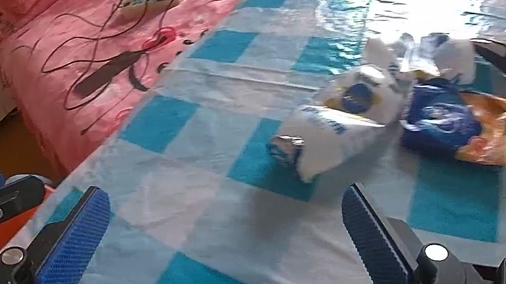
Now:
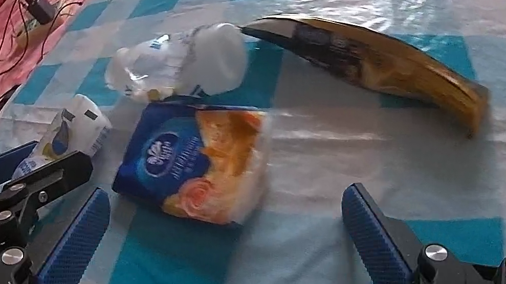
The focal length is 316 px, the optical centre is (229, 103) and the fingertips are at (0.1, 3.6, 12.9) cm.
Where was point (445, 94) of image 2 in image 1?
out of view
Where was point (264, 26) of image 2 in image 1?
[487, 46]
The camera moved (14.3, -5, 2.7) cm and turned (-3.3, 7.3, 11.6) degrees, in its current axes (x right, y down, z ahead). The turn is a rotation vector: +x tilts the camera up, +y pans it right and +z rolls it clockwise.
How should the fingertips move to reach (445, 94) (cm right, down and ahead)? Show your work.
In image 1: out of view, so can't triangulate
Depth by eye ≈ 11.3 cm
Right of the camera ≈ 9.4 cm
Down from the camera ≈ -0.4 cm
From the fingertips = (right, down, depth) - fingertips = (9.4, -0.4, 11.3) - (0.1, 3.6, 12.9) = (9.3, -4.0, -1.6) cm
Between the fingers? no
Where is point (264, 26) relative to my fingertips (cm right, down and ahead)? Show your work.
In image 1: (487, 46)
Lens distortion: too large to triangulate
Depth by eye ≈ 17.6 cm
Right of the camera = (x - centre x) · depth / focal length = (264 - 229) · 17.6 / 316 = 1.9 cm
Down from the camera = (y - centre y) · depth / focal length = (26 - 103) · 17.6 / 316 = -4.3 cm
From the fingertips = (right, down, depth) - fingertips = (1.9, -4.3, 17.6) - (0.1, 3.6, 12.9) = (1.8, -7.9, 4.7) cm
Between the fingers? no
